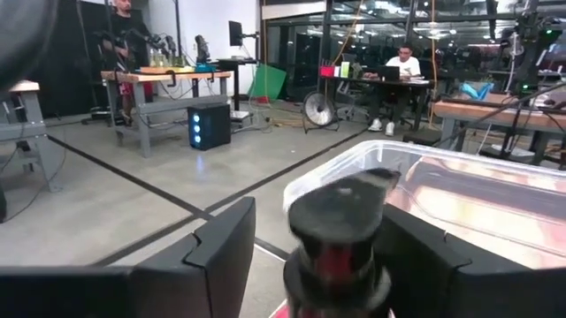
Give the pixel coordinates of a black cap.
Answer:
[336, 208]

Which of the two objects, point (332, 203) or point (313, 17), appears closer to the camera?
point (332, 203)

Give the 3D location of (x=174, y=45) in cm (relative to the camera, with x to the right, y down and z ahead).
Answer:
(-119.9, -126.7, 310.1)

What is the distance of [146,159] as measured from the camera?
291.5cm

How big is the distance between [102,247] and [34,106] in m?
1.326

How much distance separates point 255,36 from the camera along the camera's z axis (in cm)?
399.1

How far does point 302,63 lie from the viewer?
519.1 cm

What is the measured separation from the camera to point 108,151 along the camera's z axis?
310.1 centimetres

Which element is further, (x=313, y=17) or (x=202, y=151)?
(x=313, y=17)

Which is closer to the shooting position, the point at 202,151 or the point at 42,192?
the point at 42,192

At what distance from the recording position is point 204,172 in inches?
104.49

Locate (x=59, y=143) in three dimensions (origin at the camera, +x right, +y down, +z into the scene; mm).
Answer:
(-2598, -211, 3274)

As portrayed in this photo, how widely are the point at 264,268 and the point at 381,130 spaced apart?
120.17 inches

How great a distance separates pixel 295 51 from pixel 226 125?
2560 mm

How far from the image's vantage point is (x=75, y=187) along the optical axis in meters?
2.261

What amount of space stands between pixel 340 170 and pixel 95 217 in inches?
83.17

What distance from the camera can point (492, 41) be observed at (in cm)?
358.7

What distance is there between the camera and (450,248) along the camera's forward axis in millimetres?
66
